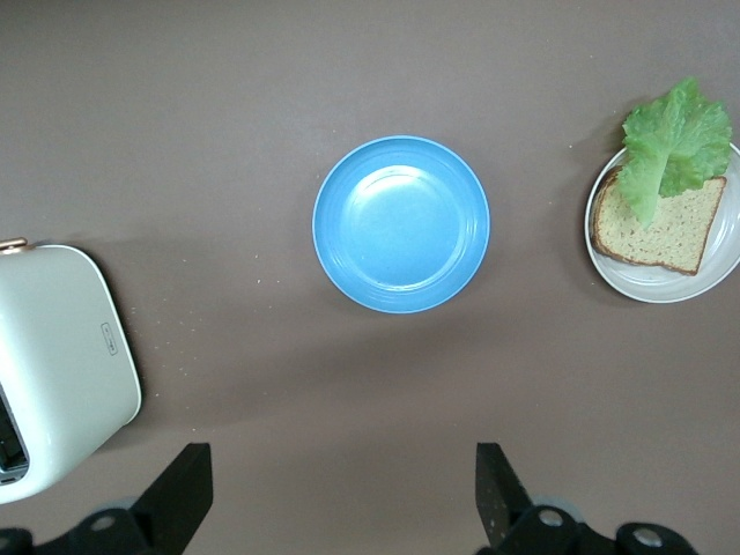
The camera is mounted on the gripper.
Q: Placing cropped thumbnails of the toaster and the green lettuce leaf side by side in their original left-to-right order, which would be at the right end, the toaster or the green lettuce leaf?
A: The green lettuce leaf.
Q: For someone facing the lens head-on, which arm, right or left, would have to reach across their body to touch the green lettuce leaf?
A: Right.
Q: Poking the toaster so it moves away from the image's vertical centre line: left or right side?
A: Right.
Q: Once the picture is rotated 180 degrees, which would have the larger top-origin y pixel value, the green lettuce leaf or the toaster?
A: The green lettuce leaf.
